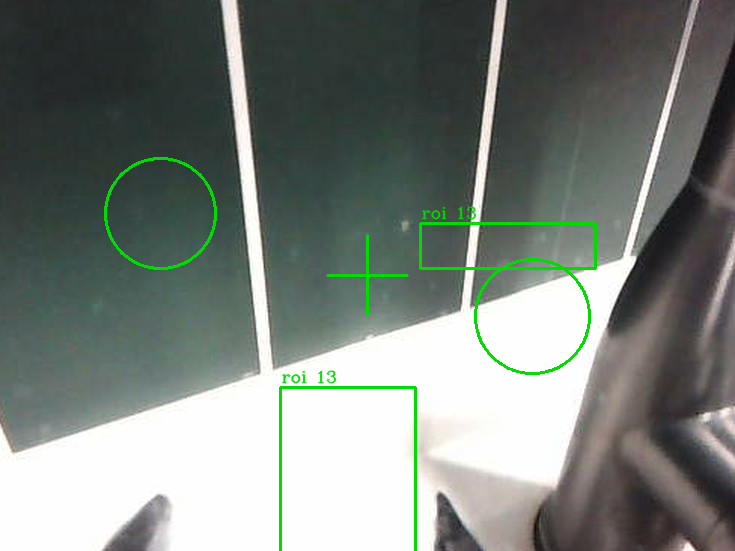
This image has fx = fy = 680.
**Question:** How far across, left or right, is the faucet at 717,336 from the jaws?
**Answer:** 0.092 metres right

